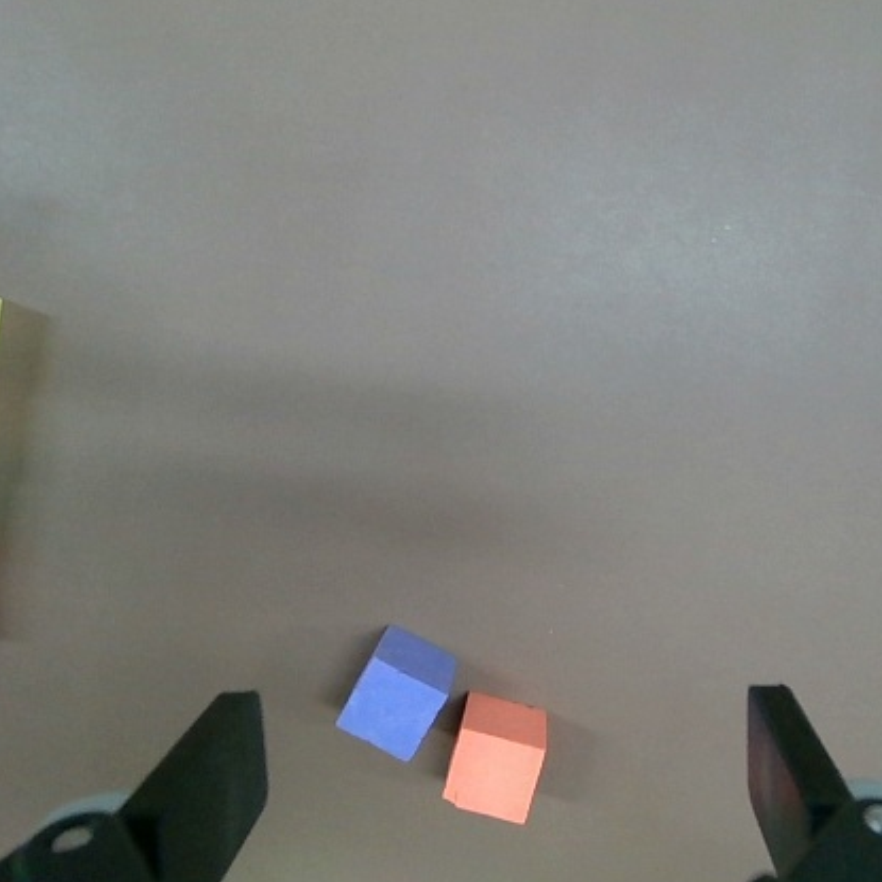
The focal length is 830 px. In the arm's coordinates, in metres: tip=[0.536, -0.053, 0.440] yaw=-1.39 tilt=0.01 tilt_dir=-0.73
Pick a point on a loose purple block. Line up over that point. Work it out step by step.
Loose purple block: pixel (398, 693)
Where the gripper would land: (534, 415)
Gap right in the image ≈ -0.097 m
Gap up in the image ≈ -0.186 m
Image right, in the arm's axes = (cos(yaw), sin(yaw)) = (cos(-1.39), sin(-1.39)) = (0.180, -0.984)
Image up, in the arm's axes = (-sin(yaw), cos(yaw)) = (0.984, 0.180)
Move = gap right × image right + gap up × image up = -0.097 × (0.180, -0.984) + (-0.186) × (0.984, 0.180) = (-0.200, 0.062) m
Target = tip + move = (0.536, -0.053) + (-0.200, 0.062) = (0.336, 0.009) m
Distance to move = √((-0.200)² + 0.062²) = 0.209 m
Lined up before the move (within 0.02 m)? 0.209 ≥ 0.02, so no
